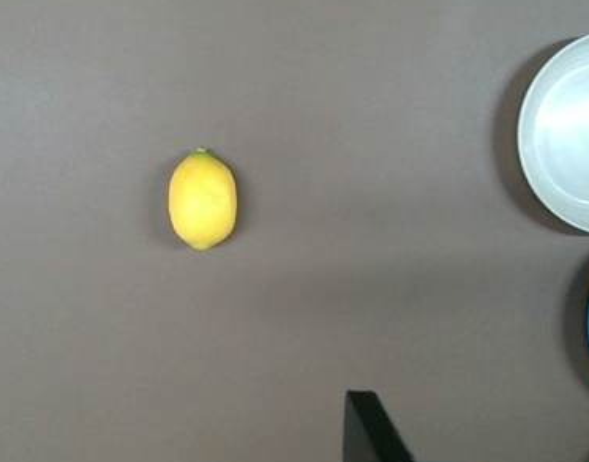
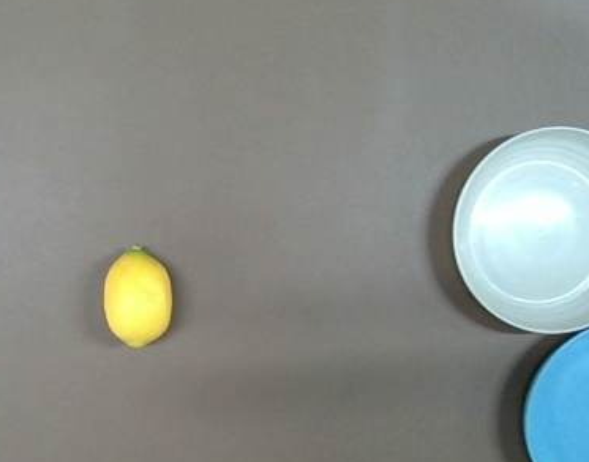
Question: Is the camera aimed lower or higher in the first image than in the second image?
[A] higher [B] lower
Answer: [B] lower

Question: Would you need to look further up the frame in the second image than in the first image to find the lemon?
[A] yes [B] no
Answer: [B] no

